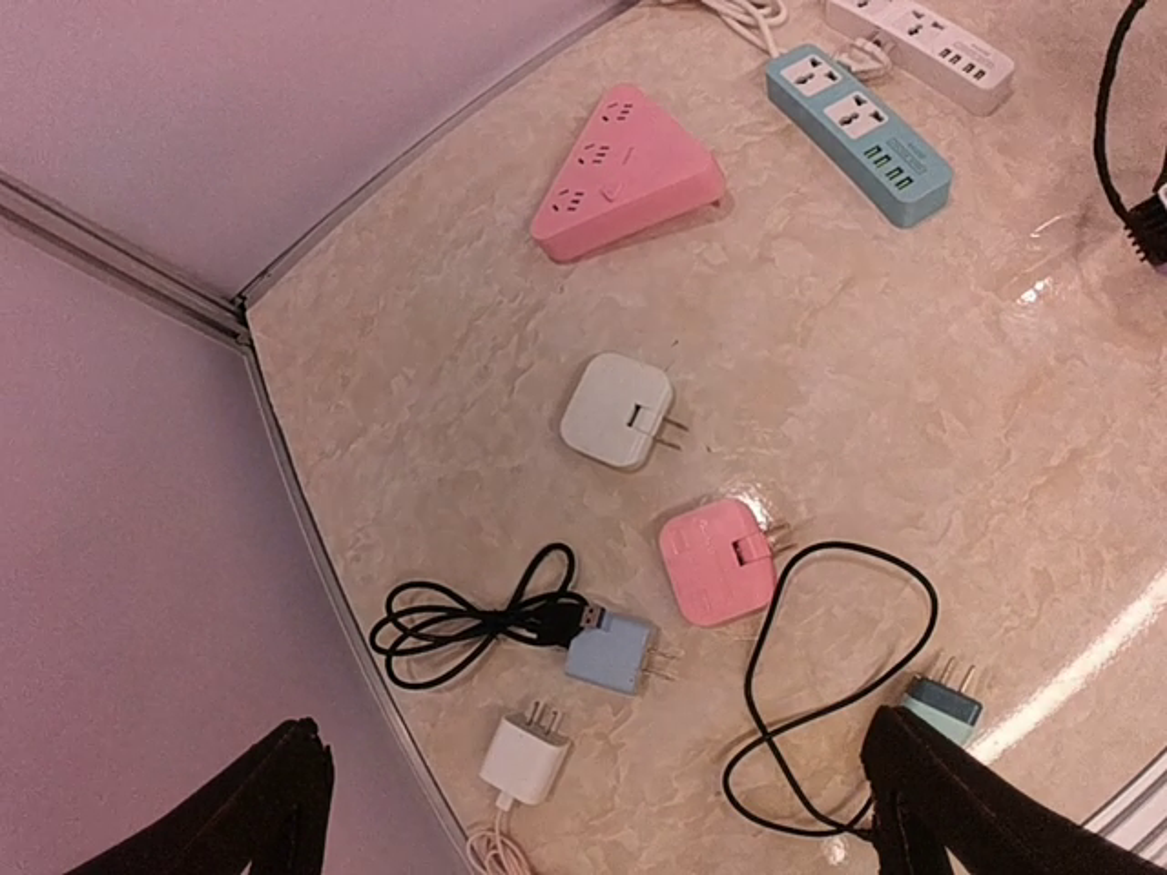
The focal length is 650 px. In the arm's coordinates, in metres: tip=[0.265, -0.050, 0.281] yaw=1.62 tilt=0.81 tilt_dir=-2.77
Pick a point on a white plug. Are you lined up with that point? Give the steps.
White plug: at (613, 418)
Where the gripper would land if lowered vertically: (745, 660)
Error right in the picture ≈ -0.068 m
Error up in the picture ≈ 0.148 m
Picture right, in the arm's axes = (cos(yaw), sin(yaw)) = (cos(1.62), sin(1.62)) = (-0.049, 0.999)
Picture up, in the arm's axes = (-sin(yaw), cos(yaw)) = (-0.999, -0.049)
Move = error right × picture right + error up × picture up = -0.068 × (-0.049, 0.999) + 0.148 × (-0.999, -0.049) = (-0.145, -0.075) m
Goal = tip + move = (0.265, -0.050) + (-0.145, -0.075) = (0.120, -0.125) m
Length of the move = √((-0.145)² + (-0.075)²) = 0.163 m
Lined up (within 0.02 m)? 0.163 ≥ 0.02, so no
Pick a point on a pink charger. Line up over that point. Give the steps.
Pink charger: at (715, 547)
Where the gripper would land if lowered vertically: (745, 660)
Error right in the picture ≈ -0.012 m
Error up in the picture ≈ 0.065 m
Picture right, in the arm's axes = (cos(yaw), sin(yaw)) = (cos(1.62), sin(1.62)) = (-0.049, 0.999)
Picture up, in the arm's axes = (-sin(yaw), cos(yaw)) = (-0.999, -0.049)
Move = error right × picture right + error up × picture up = -0.012 × (-0.049, 0.999) + 0.065 × (-0.999, -0.049) = (-0.064, -0.015) m
Goal = tip + move = (0.265, -0.050) + (-0.064, -0.015) = (0.201, -0.065) m
Length of the move = √((-0.064)² + (-0.015)²) = 0.066 m
Lined up to begin with (within 0.02 m)? 0.066 ≥ 0.02, so no
